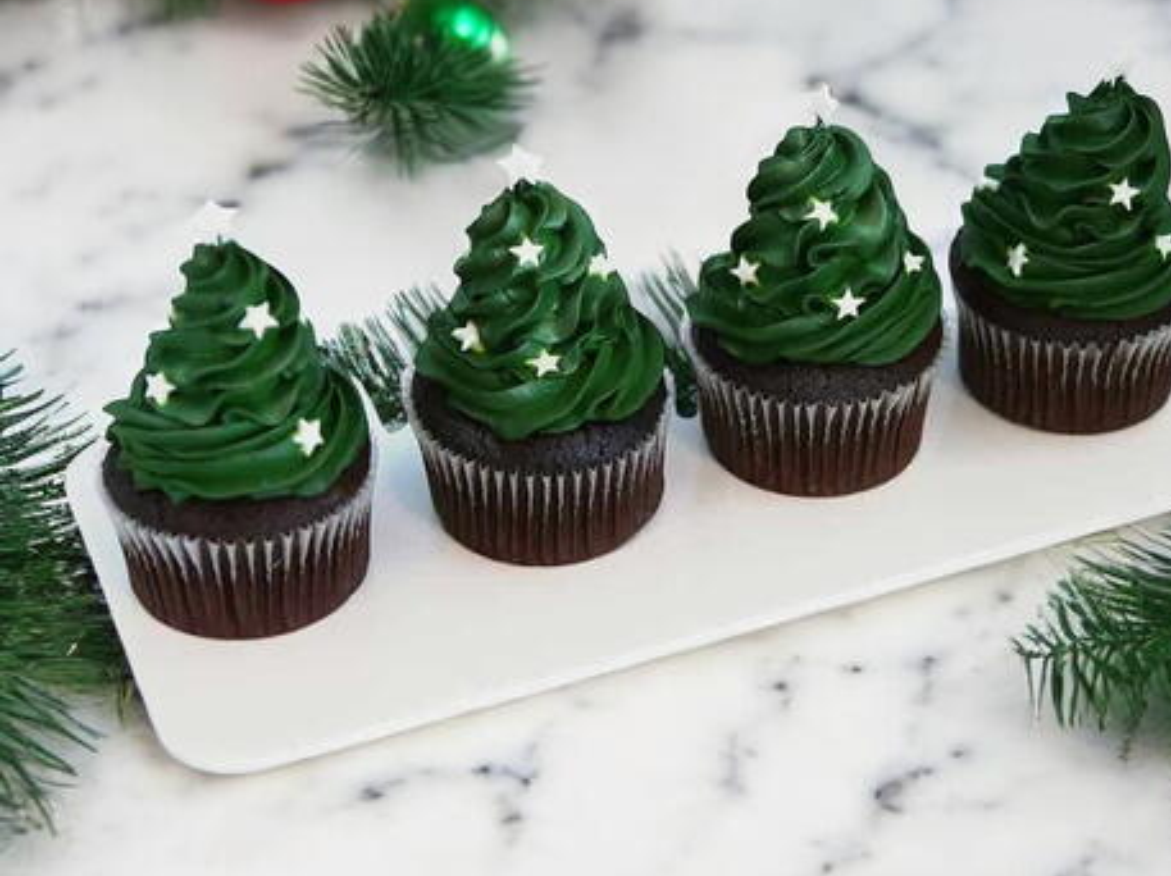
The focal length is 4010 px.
Looking at the picture, what's the actual width of the cupcake seen at (237, 459)? Answer in mm. Answer: Close to 70 mm.
How much is the width of the green frosting swirl seen at (237, 393)? Answer in mm. Answer: 67 mm, roughly.
From the camera, how far is the dark brown cupcake liner seen at (249, 572)? Answer in mm. Answer: 1058 mm or so.
Find the real distance, not the image one, between the dark brown cupcake liner seen at (249, 572) and the cupcake seen at (237, 459). Answer in mm. Answer: That's roughly 34 mm.
Which is the more distant of the white serving platter and the green fir sprig seen at (418, 90)? Answer: The green fir sprig is deeper.
